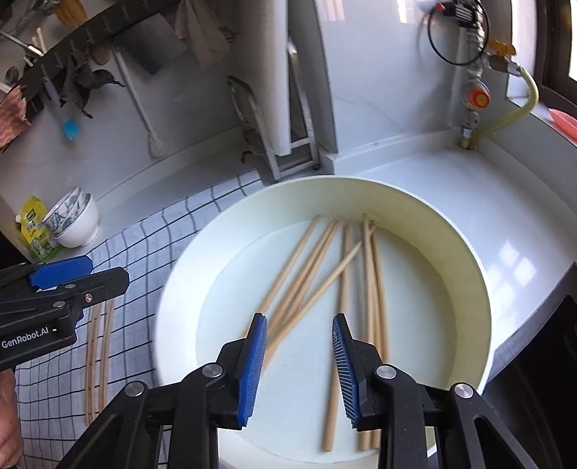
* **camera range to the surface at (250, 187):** 39.2cm
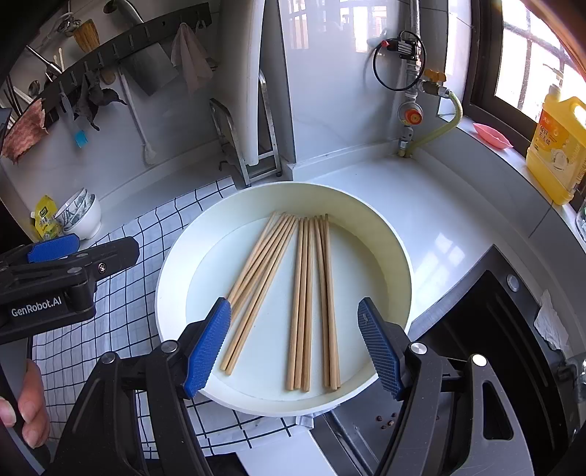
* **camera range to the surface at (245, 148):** 34.5cm
